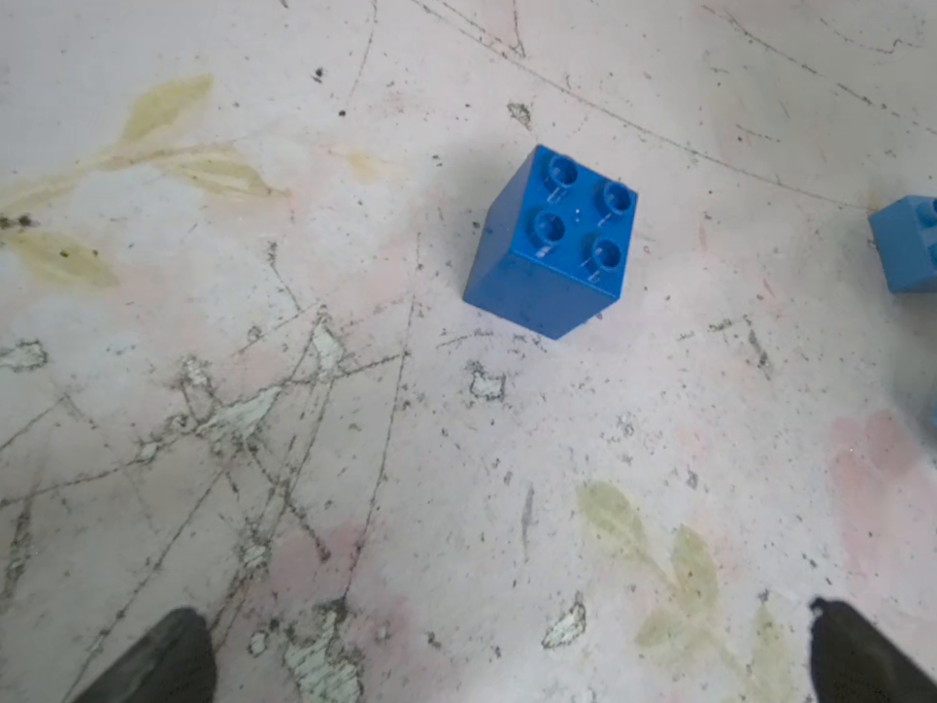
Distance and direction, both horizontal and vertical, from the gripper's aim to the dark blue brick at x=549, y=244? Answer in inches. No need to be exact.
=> 0 inches to the right / 1 inch up
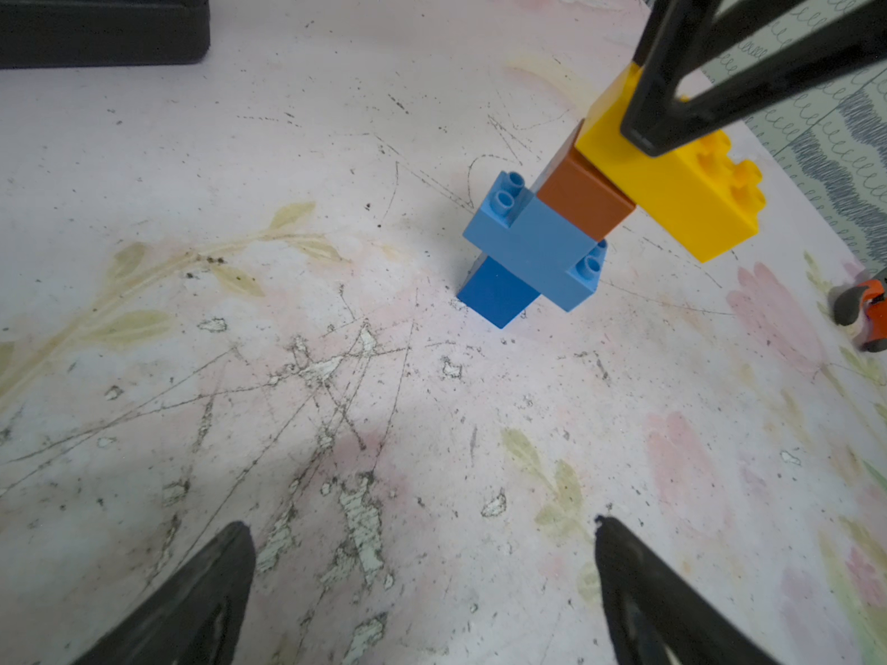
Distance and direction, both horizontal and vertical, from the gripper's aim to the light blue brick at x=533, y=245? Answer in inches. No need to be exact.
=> 2 inches to the right / 2 inches up
